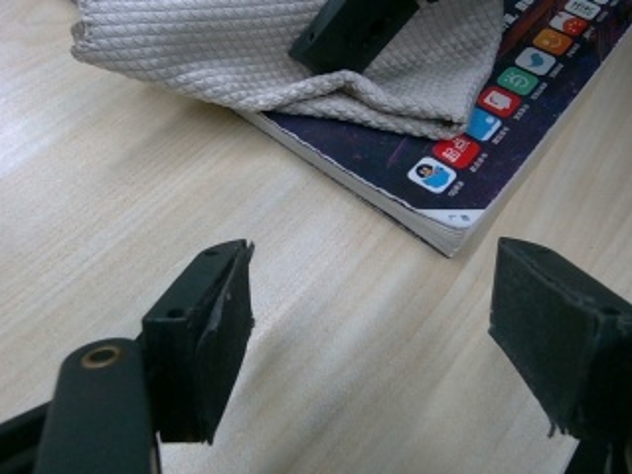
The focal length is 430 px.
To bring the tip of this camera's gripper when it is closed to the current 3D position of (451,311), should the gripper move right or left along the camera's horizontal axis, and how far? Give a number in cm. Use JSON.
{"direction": "right", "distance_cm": 2.4}

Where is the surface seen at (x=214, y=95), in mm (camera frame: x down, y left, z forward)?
(-47, 33, 143)

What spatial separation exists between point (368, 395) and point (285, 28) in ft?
0.382

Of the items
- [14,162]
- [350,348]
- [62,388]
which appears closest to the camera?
[62,388]

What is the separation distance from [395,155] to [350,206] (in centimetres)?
2.3

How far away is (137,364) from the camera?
0.064 m

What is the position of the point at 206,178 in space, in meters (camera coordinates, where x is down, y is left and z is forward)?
(-0.020, 0.037, 0.150)

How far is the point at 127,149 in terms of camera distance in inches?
6.20

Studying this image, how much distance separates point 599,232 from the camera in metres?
0.134

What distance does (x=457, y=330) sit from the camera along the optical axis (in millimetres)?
121

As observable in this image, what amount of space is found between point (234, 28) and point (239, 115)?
1.28 inches

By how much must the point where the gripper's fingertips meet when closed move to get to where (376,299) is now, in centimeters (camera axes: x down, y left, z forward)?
(1.1, -0.2, 1.4)

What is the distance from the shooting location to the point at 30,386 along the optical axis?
119 millimetres

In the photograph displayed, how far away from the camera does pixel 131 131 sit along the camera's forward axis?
0.161 metres

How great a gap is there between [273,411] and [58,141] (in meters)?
0.125

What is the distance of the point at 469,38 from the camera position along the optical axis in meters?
0.151

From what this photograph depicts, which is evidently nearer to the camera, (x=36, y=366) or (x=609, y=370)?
(x=609, y=370)

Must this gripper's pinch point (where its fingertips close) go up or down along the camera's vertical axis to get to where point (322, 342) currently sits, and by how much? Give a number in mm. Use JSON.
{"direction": "down", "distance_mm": 22}

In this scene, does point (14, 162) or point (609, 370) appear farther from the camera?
point (14, 162)

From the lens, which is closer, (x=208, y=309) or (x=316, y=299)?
(x=208, y=309)

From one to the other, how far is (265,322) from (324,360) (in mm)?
20

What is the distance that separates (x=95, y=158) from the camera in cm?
15.6

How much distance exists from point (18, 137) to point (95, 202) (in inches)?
1.80

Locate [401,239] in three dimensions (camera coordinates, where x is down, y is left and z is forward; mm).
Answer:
(1, -28, 136)

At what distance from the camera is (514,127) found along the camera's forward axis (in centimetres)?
14.4

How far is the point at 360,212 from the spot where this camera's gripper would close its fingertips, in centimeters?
3.2

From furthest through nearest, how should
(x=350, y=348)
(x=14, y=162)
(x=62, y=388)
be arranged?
1. (x=14, y=162)
2. (x=350, y=348)
3. (x=62, y=388)
